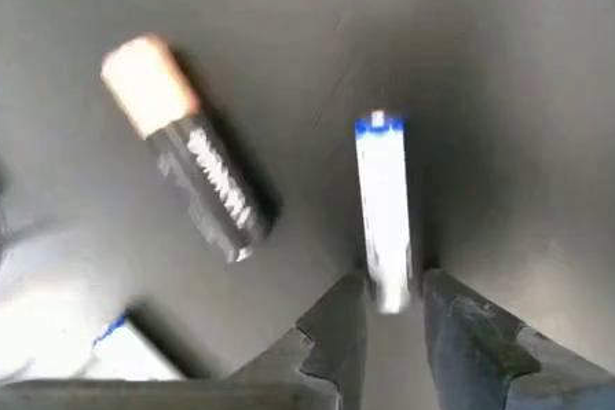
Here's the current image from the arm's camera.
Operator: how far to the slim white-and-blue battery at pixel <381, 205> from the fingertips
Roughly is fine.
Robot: The straight-line distance between the gripper tips and the slim white-and-blue battery at pixel <381, 205> is 2 cm.
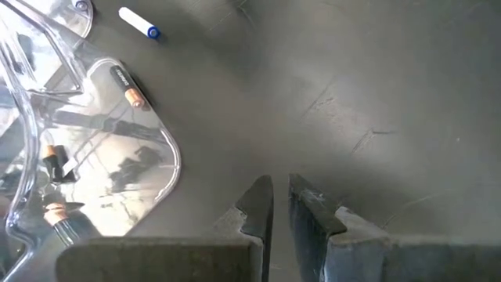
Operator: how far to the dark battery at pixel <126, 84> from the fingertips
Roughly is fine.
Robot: The straight-line distance between the gripper tips and the dark battery at pixel <126, 84> is 17 cm.
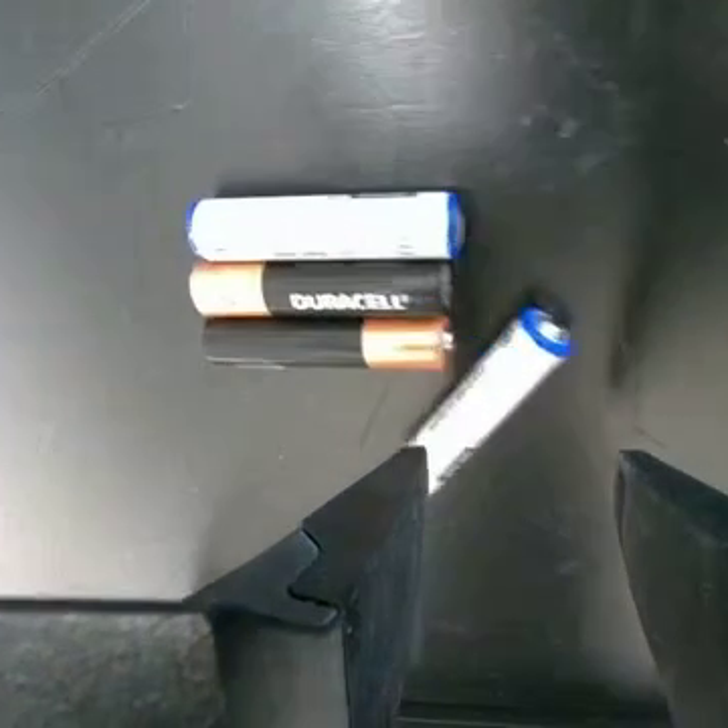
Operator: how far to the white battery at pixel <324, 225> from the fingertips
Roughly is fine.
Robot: The straight-line distance between the gripper tips and the white battery at pixel <324, 225> is 5 cm.
